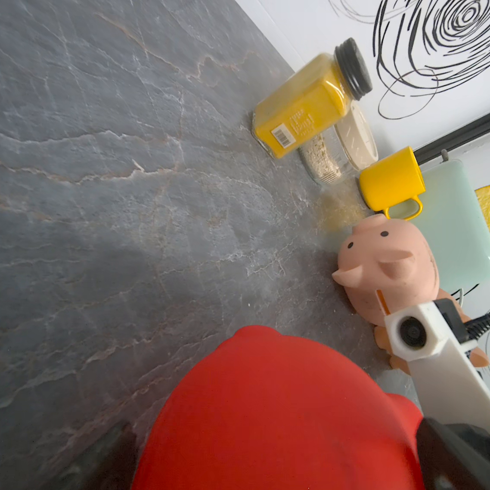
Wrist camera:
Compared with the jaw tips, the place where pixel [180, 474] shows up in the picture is lower.
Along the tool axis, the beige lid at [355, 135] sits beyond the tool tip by 27.9 centimetres.
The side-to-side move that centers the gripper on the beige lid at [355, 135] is 9.0 centimetres to the right.
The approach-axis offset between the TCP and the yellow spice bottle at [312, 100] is 21.4 centimetres.
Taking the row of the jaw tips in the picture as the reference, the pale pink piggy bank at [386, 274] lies above it.
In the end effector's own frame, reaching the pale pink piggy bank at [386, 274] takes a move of 11.1 centimetres to the right, 5.2 centimetres down and 18.5 centimetres forward.
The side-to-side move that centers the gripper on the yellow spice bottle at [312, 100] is 3.3 centimetres to the right.
